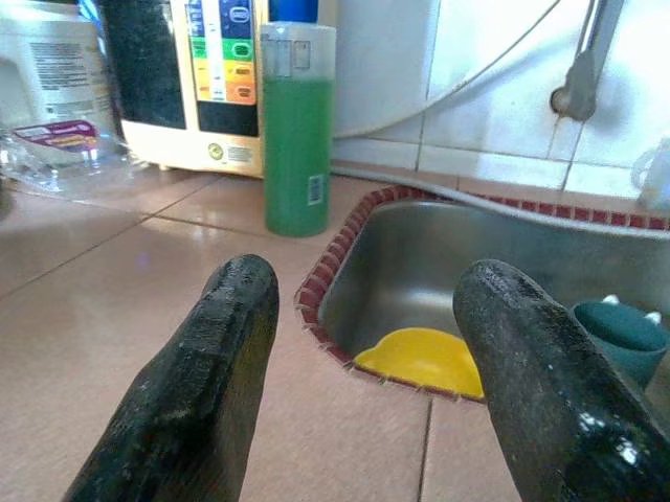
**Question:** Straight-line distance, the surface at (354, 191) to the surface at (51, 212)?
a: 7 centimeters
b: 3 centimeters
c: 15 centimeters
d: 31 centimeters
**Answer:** d: 31 centimeters

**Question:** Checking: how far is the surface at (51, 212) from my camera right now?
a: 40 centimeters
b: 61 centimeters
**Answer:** a: 40 centimeters

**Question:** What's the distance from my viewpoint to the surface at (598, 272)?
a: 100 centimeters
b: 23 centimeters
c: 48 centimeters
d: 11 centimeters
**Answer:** c: 48 centimeters

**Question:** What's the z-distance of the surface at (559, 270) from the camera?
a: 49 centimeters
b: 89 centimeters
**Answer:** a: 49 centimeters

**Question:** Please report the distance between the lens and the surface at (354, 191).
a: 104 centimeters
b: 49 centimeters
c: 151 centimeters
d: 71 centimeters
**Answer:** b: 49 centimeters

